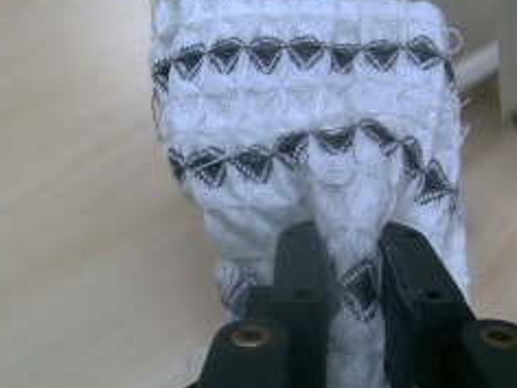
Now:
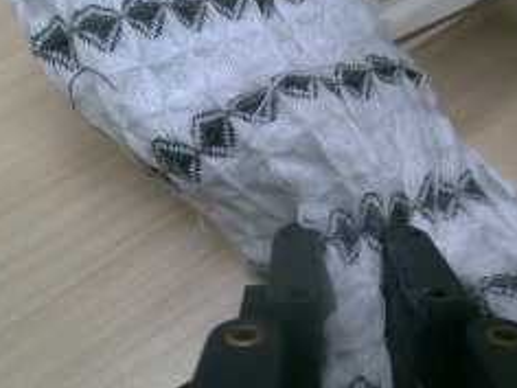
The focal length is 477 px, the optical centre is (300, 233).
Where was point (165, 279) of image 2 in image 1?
hidden
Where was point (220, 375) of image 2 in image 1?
on the gripper
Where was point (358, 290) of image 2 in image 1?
hidden
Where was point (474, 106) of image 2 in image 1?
[469, 151]
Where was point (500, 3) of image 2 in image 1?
[487, 84]
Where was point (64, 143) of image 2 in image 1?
hidden
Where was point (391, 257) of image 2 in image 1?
on the gripper
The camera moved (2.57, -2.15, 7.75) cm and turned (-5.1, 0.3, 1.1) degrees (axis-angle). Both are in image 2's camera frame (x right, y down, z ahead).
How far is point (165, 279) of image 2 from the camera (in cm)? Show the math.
Match in image 1: hidden, so can't triangulate
Estimated depth ≈ 11.6 cm
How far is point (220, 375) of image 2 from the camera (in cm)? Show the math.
Match in image 1: it moves with the camera, so can't triangulate
Estimated depth ≈ 6.0 cm
